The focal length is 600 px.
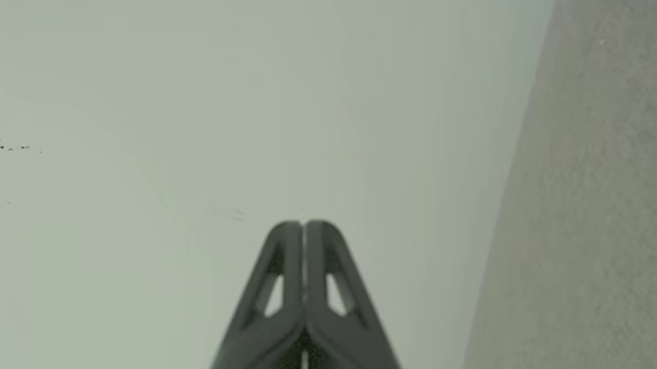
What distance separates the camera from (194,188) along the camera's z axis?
2.211ft

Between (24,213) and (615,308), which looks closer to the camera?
(615,308)

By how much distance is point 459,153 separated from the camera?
25.71 inches

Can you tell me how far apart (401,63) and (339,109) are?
79mm

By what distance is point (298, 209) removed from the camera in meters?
0.686

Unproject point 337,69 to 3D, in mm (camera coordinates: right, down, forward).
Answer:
(7, -115, 598)

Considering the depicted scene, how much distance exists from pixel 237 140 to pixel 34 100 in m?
0.217

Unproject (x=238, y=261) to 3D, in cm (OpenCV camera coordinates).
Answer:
(-11.3, 9.6, 73.3)

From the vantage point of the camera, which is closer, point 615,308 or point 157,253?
point 615,308

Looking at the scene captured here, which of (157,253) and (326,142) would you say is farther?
(157,253)

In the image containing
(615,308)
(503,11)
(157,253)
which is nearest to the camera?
(615,308)

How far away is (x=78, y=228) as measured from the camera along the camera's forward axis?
0.701 m

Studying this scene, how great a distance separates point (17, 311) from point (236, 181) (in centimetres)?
37.6

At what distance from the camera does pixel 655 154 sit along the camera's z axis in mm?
230

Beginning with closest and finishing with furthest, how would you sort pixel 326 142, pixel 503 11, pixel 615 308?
pixel 615 308 → pixel 503 11 → pixel 326 142

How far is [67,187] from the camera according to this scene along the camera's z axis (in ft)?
2.200

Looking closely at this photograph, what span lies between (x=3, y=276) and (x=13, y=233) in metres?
0.077

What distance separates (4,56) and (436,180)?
1.553ft

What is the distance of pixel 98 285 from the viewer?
0.751 meters

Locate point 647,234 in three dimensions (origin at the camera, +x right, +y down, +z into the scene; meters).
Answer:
(0.123, 0.020, 0.233)

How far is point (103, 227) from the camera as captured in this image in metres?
0.702

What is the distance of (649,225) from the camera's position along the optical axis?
232mm

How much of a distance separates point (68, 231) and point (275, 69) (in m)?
0.331
